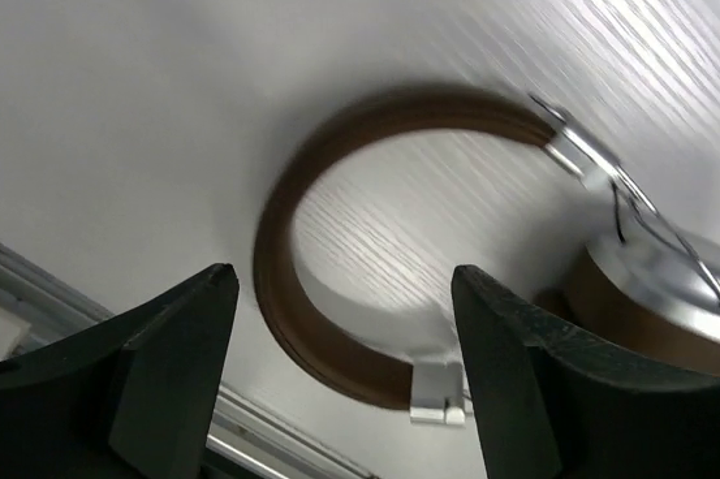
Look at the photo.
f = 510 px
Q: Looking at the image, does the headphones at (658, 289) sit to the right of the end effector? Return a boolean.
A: True
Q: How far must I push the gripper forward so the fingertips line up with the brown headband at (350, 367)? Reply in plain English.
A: 0.015 metres along the approach axis.
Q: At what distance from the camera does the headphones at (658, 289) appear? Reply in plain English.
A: Approximately 0.181 metres.
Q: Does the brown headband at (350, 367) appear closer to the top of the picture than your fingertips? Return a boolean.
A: False.
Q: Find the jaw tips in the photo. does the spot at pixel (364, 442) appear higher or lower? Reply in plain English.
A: The spot at pixel (364, 442) is lower in the photo.
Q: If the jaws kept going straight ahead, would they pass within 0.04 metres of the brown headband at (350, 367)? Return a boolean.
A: False
